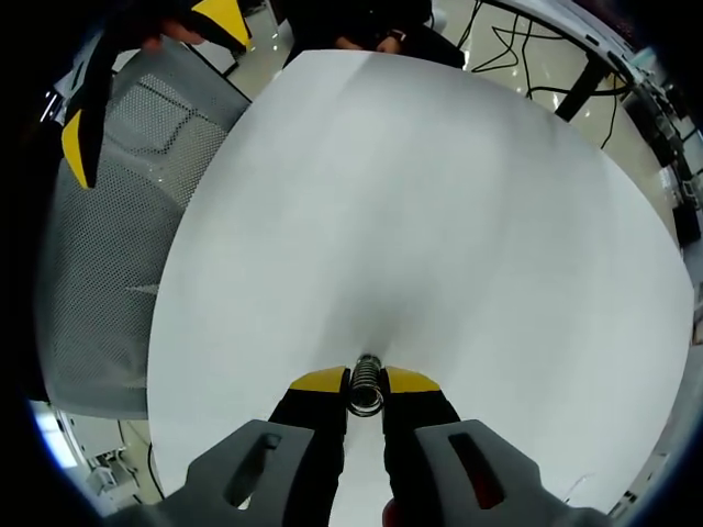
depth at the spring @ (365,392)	9.4 cm
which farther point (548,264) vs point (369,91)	point (369,91)
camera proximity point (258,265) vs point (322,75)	point (258,265)
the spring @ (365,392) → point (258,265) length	12.2 cm
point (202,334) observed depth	16.2 cm
